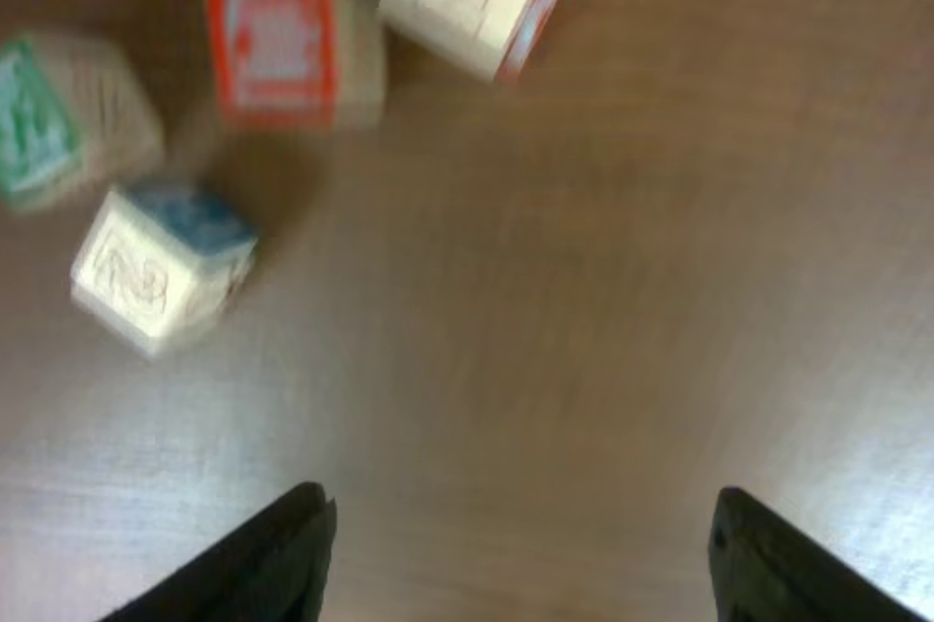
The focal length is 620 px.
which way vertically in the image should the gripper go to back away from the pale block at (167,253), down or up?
down
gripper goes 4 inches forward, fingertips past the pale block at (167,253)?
yes
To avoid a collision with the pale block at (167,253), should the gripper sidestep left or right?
right
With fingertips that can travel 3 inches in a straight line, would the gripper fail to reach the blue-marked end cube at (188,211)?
yes
